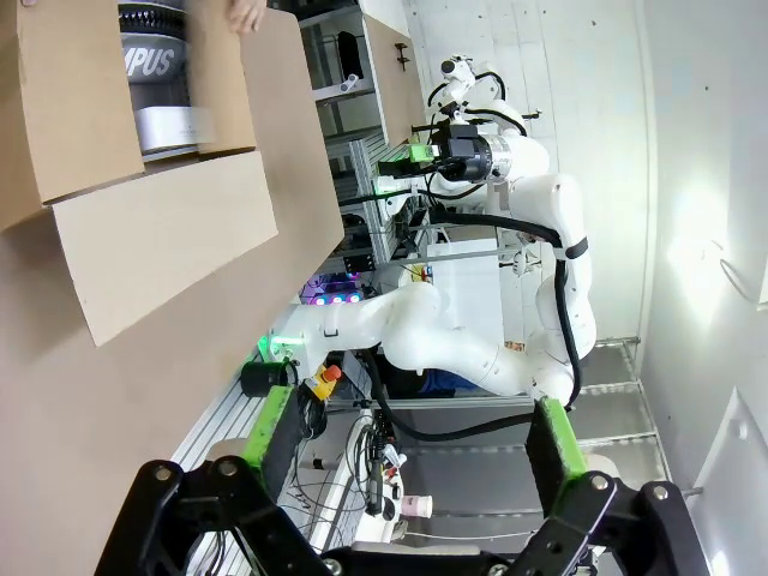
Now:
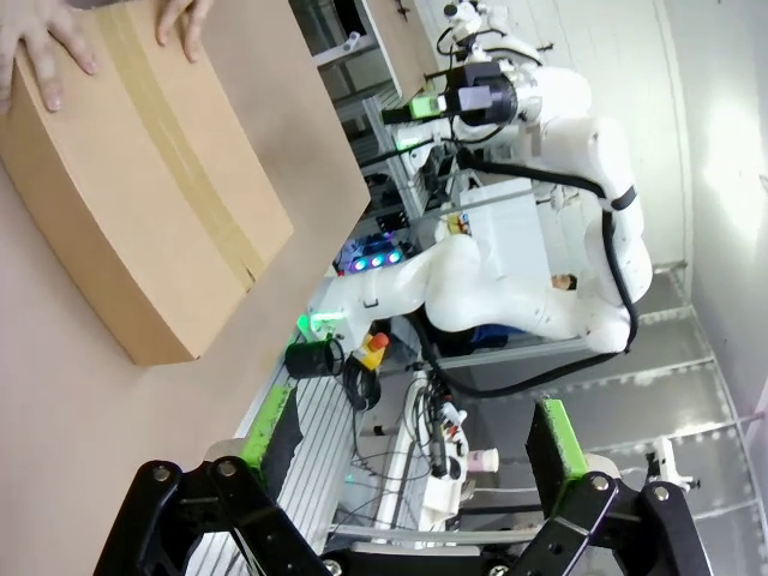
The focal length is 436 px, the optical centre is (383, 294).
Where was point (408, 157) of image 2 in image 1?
[384, 204]
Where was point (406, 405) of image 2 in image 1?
[349, 439]
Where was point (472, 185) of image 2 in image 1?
[440, 239]
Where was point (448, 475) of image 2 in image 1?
[381, 515]
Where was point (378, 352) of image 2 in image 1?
[330, 383]
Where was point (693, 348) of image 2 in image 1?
[636, 422]
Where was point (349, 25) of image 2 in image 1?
[348, 66]
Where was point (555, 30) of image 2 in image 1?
[544, 99]
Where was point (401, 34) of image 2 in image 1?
[397, 82]
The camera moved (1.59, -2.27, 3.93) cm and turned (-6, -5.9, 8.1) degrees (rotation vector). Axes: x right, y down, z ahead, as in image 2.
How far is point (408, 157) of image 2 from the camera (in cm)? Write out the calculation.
Match in image 1: (384, 204)
Lens distortion: small
Corrected for the turn = (384, 204) rotated by (6, 5.9, -8.1) degrees = (413, 152)
Disparity in x = 413 − 408 = 5 px, too small to triangulate
Depth ≈ 179.6 cm
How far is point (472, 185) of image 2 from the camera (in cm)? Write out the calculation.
Match in image 1: (440, 239)
Lens distortion: small
Corrected for the turn = (440, 239) rotated by (6, 5.9, -8.1) degrees = (476, 179)
Disparity in y = 179 − 185 = -6 px, too small to triangulate
Depth ≈ 266.0 cm
